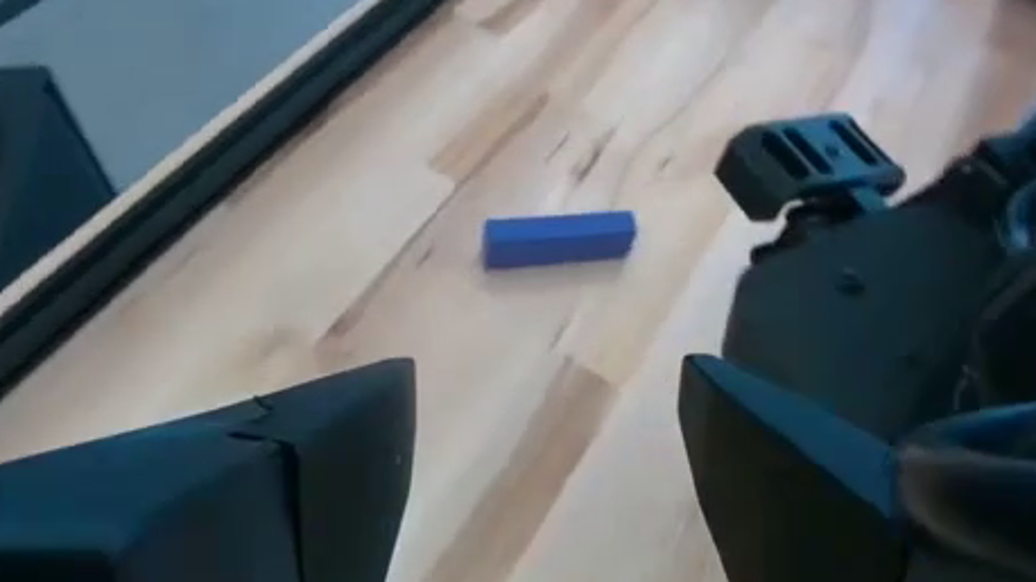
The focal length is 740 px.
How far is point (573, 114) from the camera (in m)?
0.440
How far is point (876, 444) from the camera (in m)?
0.074
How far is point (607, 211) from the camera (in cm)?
37.0
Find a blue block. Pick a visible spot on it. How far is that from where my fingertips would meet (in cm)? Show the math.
Where the fingertips would meet: pixel (548, 392), depth ≈ 11.0 cm
Blue block: pixel (580, 236), depth ≈ 36.5 cm
Ahead = object depth - fingertip depth = 36.5 - 11.0 = 25.5 cm
Right of the fingertips ≈ 4.0 cm
Down from the fingertips ≈ -3.3 cm
Distance = √(ahead² + right² + down²) = √(25.5² + 4.0² + (-3.3)²) = 26.0 cm
